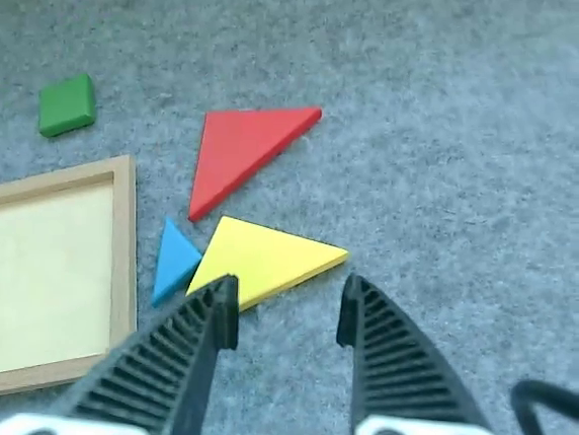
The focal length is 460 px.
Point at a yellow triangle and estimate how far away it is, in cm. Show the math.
Position in the image: (269, 260)
Endpoints: (259, 301), (279, 231)
Span in the image = √((279 − 259)² + (301 − 231)²) = 73 px
Actual span ≈ 3.5 cm
Distance = focal length × actual span ÷ span in the image = 460 × 3.5 ÷ 73 = 22.1 cm
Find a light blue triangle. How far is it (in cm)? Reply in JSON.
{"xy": [179, 258], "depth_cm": 22.9}
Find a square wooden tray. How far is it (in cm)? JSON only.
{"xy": [33, 273], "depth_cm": 25.0}
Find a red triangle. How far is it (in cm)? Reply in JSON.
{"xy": [240, 140], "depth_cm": 25.6}
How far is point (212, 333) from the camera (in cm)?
10.6
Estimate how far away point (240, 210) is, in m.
0.24
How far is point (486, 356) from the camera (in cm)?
19.2
